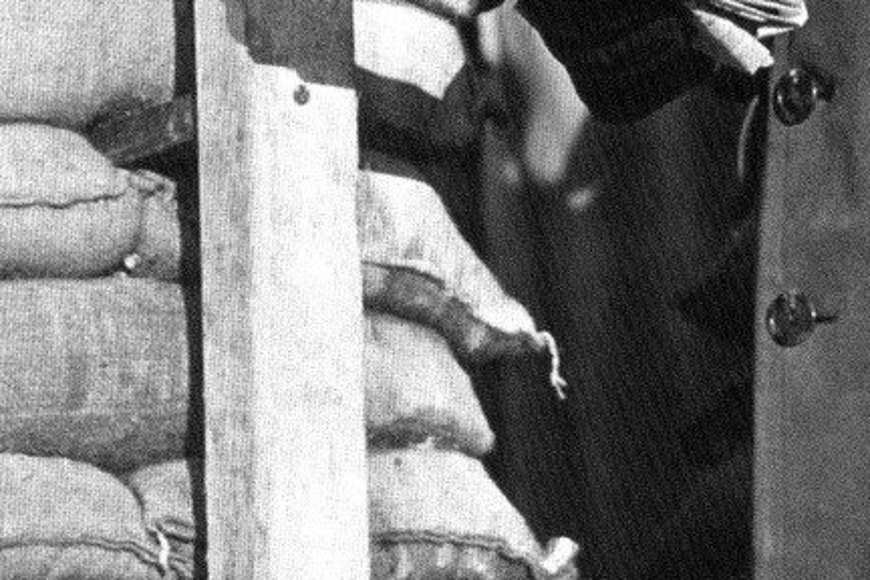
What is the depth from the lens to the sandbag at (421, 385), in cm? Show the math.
Edges: (395, 317), (395, 446)
Real size parallel to the image plane ≈ 13.8 cm
Size in pixels = 446 - 317 = 129 px
Focal length ≈ 3570 px
Depth = focal length * real size / size in pixels = 3570 * 13.8 / 129 = 381.9 cm
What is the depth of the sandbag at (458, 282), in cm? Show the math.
Edges: (380, 171), (561, 397)
Real size parallel to the image plane ≈ 31.4 cm
Size in pixels = sqrt((561 - 380)^2 + (397 - 171)^2) = 290 px
Depth = focal length * real size / size in pixels = 3570 * 31.4 / 290 = 386.5 cm
